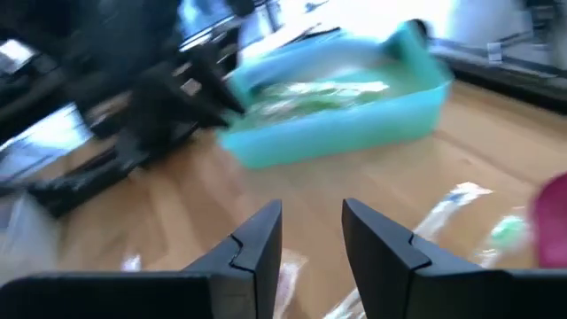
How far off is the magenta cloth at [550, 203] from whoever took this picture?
234 mm.
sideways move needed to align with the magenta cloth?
Right 204 mm.
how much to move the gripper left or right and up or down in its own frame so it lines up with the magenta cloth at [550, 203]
Right 204 mm; down 61 mm.
